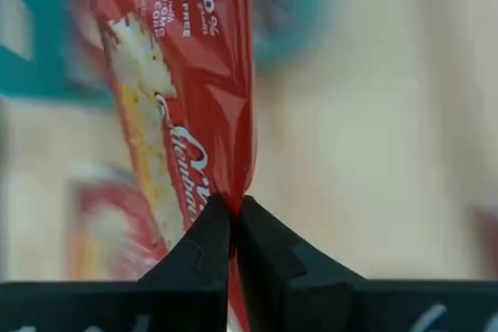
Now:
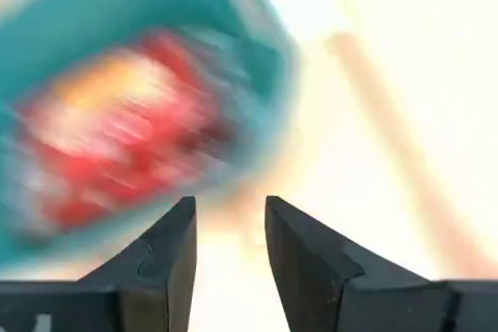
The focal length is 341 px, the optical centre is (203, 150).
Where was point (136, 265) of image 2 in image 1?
on the gripper
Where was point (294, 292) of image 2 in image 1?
on the gripper
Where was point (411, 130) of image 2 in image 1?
[473, 37]
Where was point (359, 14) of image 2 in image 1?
out of view
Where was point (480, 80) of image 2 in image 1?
out of view
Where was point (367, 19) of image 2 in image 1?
out of view
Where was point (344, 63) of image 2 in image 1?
out of view
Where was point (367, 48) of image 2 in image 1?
out of view
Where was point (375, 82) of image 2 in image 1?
out of view
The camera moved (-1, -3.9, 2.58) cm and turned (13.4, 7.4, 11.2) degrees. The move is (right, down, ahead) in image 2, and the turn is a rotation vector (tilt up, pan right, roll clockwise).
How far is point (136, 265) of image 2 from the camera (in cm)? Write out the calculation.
In image 1: it moves with the camera, so can't triangulate
Estimated depth ≈ 6.2 cm
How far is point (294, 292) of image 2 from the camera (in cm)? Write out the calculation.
In image 1: it moves with the camera, so can't triangulate
Estimated depth ≈ 8.2 cm
